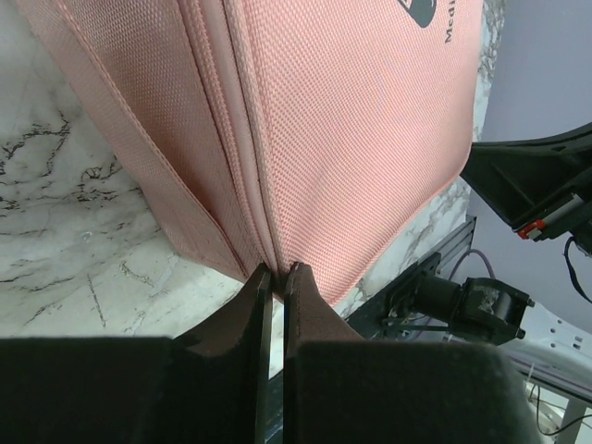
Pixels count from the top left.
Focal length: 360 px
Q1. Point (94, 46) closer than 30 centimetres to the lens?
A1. Yes

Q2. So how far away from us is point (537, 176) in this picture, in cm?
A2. 27.5

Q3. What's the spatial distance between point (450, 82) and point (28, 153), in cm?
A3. 20.9

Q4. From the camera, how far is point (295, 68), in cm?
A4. 10.8

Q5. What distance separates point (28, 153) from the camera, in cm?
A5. 14.2

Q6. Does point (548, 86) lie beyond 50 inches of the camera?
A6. No

